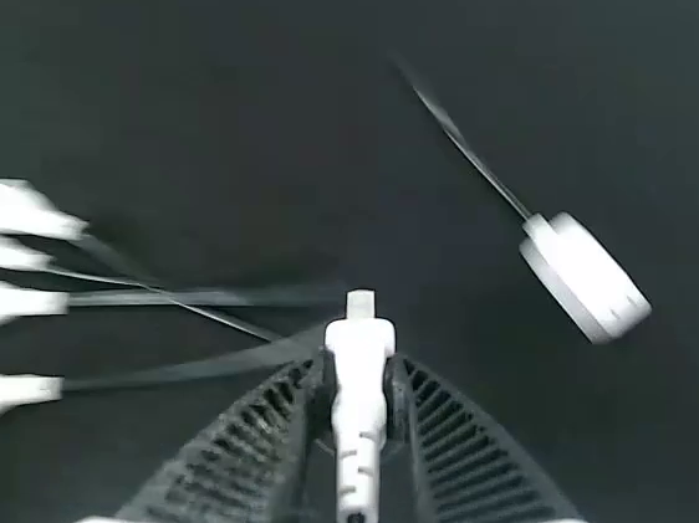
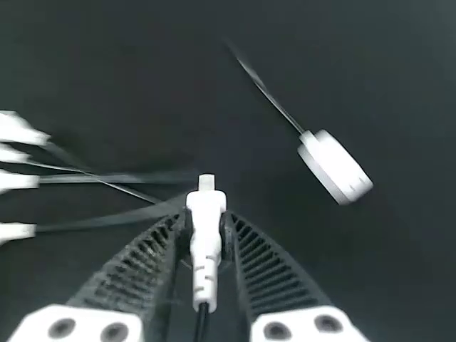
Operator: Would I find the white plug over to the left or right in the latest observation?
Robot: right
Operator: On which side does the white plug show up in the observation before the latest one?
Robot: right
